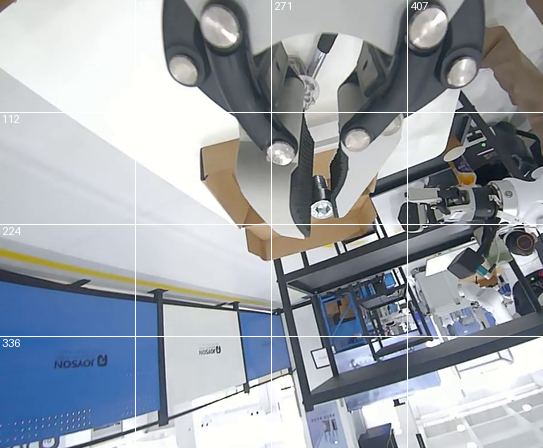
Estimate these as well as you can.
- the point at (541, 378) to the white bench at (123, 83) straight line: 655 cm.
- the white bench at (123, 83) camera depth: 37 cm.
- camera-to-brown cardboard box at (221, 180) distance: 51 cm.
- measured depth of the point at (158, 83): 37 cm.
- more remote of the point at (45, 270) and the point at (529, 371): The point at (529, 371).
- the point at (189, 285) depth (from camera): 293 cm.
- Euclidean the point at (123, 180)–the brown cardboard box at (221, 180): 114 cm.
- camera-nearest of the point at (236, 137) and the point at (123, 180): The point at (236, 137).
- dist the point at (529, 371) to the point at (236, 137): 633 cm.
